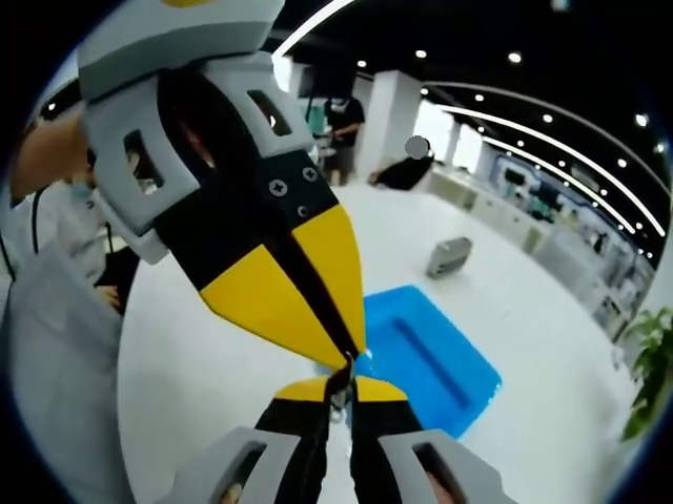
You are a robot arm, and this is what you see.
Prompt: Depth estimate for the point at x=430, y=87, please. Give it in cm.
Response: The point at x=430, y=87 sits about 310.5 centimeters away.

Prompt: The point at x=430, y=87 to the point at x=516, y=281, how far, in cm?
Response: I'd say 468.1 centimeters.

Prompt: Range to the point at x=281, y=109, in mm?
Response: 65 millimeters or so.

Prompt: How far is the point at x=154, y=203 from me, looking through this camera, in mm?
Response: Its depth is about 40 millimeters.

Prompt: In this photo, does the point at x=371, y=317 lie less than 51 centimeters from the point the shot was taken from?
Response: yes

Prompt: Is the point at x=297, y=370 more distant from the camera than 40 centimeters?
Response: no

